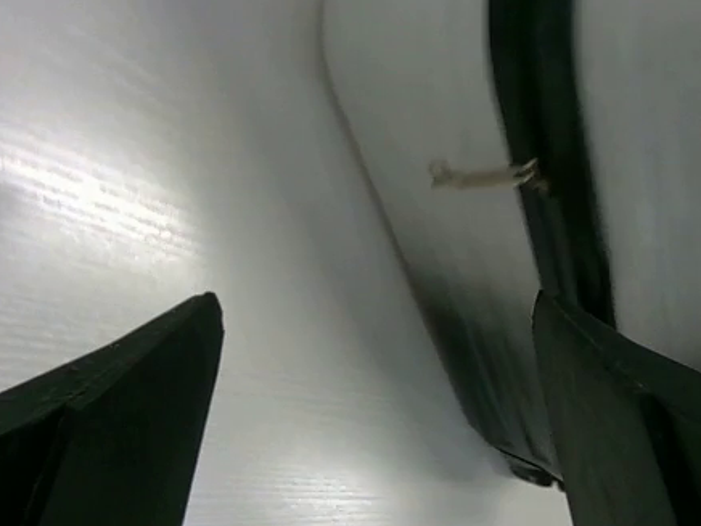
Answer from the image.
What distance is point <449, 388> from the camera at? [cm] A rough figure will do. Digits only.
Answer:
43
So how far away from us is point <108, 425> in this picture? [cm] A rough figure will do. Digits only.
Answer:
10
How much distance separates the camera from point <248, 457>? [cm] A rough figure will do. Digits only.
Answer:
31
